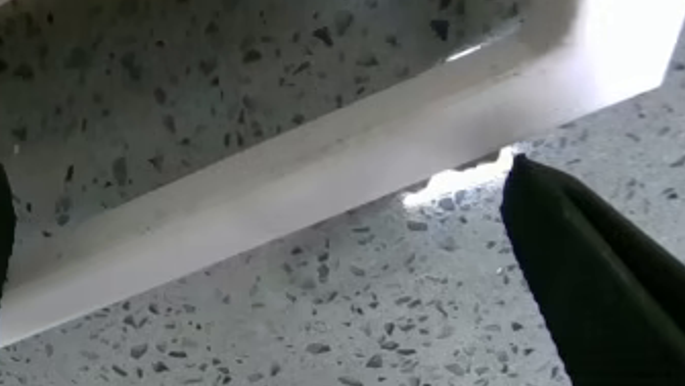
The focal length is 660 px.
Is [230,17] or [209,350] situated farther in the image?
[209,350]

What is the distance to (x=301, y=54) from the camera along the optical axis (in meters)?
0.131

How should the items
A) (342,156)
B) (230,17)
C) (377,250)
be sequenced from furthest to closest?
(377,250), (230,17), (342,156)

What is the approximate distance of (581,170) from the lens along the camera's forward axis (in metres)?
0.148

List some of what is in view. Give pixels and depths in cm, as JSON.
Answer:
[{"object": "white loop handle", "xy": [383, 143], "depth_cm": 10.5}]

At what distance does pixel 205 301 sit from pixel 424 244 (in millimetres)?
51

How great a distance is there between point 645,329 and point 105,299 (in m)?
0.081

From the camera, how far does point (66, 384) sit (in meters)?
0.157

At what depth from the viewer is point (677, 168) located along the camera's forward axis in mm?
150

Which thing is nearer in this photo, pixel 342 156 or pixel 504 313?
pixel 342 156

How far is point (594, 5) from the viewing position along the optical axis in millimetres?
100

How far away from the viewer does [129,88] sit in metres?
0.129

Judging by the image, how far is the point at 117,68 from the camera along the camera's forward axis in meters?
0.127

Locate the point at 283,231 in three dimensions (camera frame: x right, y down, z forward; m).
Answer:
(-0.010, 0.006, 0.109)

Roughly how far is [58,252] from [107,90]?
0.118 ft

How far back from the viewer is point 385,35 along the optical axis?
5.18 inches

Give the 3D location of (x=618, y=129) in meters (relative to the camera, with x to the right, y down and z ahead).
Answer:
(0.054, -0.012, 0.145)

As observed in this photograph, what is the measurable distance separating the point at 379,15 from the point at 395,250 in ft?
0.168
